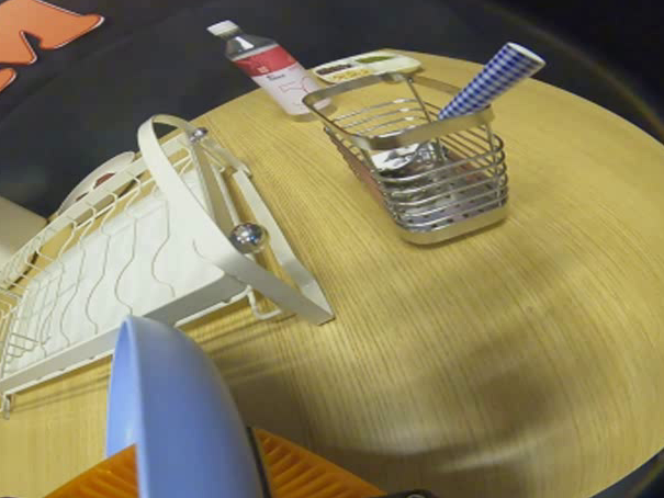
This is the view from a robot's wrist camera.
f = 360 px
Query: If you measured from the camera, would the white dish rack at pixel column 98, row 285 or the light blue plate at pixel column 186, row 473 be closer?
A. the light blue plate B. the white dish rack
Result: A
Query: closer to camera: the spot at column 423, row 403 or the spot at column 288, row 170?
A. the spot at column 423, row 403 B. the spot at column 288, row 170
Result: A
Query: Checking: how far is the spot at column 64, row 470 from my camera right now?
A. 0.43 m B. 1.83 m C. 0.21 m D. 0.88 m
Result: C
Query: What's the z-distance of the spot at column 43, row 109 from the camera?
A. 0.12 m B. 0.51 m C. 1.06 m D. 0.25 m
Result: B
